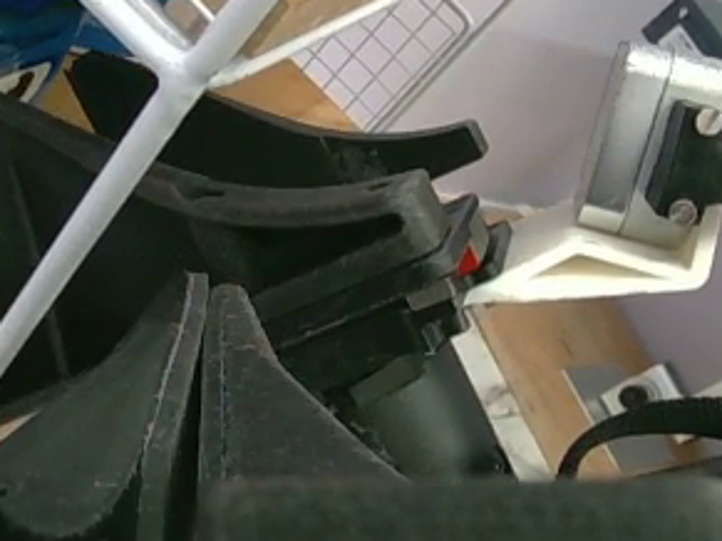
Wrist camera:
Which lies at the greater depth: pixel x=586, y=21 or pixel x=306, y=323? Tell me briefly.
Answer: Of pixel x=586, y=21 and pixel x=306, y=323, the one with the larger depth is pixel x=586, y=21.
What distance separates pixel x=388, y=368 from the camera? Tell me briefly.
Answer: Pixel x=388, y=368 has a depth from the camera of 21 cm.
Pixel x=435, y=440 vs pixel x=311, y=279: how much deeper into the scene is the first? Tell me briefly.
Answer: Pixel x=435, y=440 sits deeper in the scene than pixel x=311, y=279, by 5 cm.
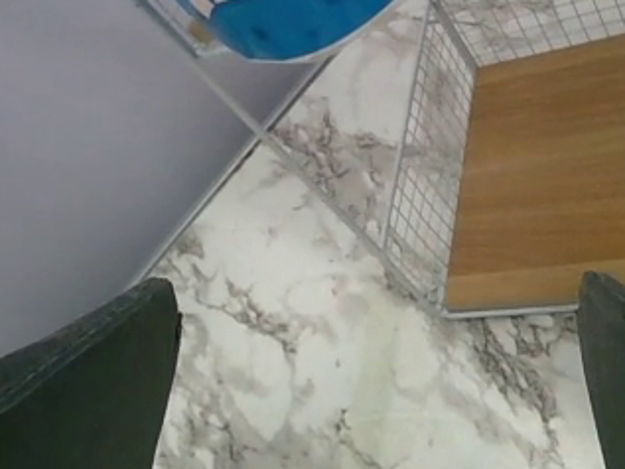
Which lies at the greater depth: pixel x=308, y=426 or pixel x=164, y=194? Tell me briefly.
Answer: Of pixel x=308, y=426 and pixel x=164, y=194, the one with the larger depth is pixel x=164, y=194.
What distance separates pixel x=223, y=225 from the camera? Tell me briefly.
Answer: Pixel x=223, y=225 has a depth from the camera of 64 cm.
Pixel x=168, y=113 vs pixel x=555, y=34: how much deeper into the scene is the first? Tell me briefly.
Answer: Pixel x=168, y=113 sits deeper in the scene than pixel x=555, y=34, by 14 cm.
